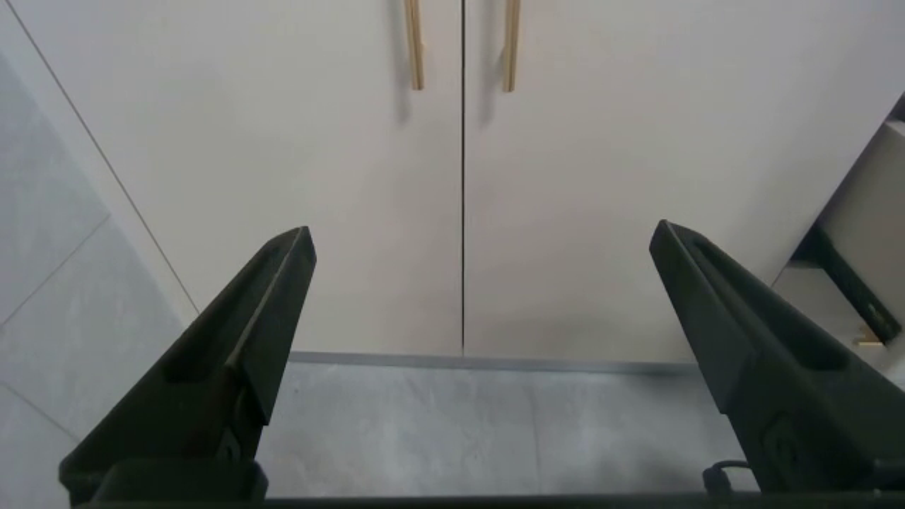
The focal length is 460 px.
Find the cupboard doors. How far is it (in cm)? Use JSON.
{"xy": [594, 170], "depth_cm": 48.7}
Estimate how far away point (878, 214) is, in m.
0.46
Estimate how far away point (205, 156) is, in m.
0.49
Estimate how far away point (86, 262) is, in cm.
51.7
